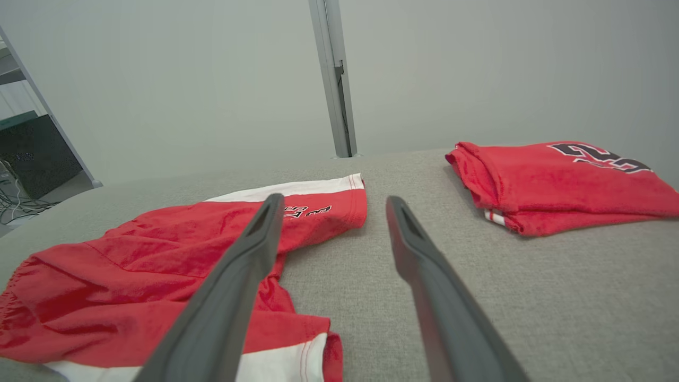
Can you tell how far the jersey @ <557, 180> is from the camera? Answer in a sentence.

From where the picture was taken, the jersey @ <557, 180> is about 0.27 metres away.

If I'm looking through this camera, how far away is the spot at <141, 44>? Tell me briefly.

The spot at <141, 44> sits 0.71 metres from the camera.

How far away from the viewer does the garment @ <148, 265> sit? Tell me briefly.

The depth at the garment @ <148, 265> is 0.23 metres.

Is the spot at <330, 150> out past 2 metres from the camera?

No

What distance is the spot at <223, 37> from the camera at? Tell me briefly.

The spot at <223, 37> is at a depth of 0.67 metres.

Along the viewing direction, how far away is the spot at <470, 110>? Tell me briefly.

The depth at the spot at <470, 110> is 0.68 metres.

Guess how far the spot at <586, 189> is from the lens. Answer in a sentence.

Along the camera's viewing axis, the spot at <586, 189> is 0.26 metres out.

